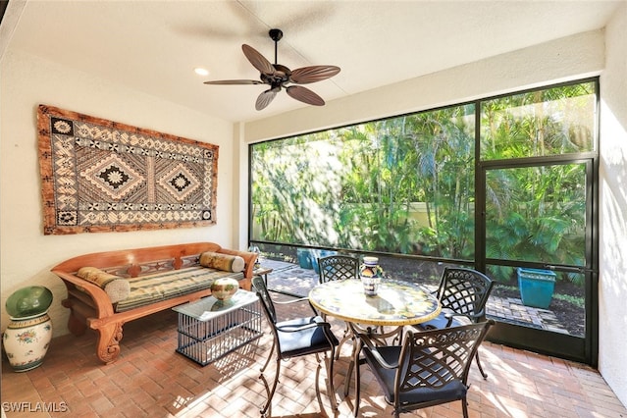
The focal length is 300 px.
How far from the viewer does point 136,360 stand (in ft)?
8.92

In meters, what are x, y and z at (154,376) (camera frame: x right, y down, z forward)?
(-1.33, 1.40, 2.50)

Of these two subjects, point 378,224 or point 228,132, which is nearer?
point 378,224

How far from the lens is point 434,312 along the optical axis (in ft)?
6.89

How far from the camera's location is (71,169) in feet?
10.4

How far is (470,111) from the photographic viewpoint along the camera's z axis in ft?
10.6

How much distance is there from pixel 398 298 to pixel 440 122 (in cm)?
216

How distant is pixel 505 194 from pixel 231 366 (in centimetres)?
312

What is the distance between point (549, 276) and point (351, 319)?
7.23 feet

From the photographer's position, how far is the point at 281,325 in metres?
2.38

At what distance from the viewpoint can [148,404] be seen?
219 centimetres

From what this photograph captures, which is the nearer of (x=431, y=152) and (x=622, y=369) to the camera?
(x=622, y=369)

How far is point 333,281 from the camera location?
2985 millimetres

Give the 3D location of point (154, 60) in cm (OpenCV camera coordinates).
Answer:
(-159, -149, 300)

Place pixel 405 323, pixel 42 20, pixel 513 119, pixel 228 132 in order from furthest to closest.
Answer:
pixel 228 132
pixel 513 119
pixel 42 20
pixel 405 323

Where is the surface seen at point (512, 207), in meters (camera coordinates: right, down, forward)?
(2.01, -0.01, 3.03)

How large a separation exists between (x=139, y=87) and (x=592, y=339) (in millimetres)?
5358

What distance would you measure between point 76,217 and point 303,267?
9.54 ft

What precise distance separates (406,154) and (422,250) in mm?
1159

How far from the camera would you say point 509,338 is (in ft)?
9.82

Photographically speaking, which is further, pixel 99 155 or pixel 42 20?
pixel 99 155

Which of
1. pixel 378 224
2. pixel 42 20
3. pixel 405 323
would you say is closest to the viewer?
pixel 405 323

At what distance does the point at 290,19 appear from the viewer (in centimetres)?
243
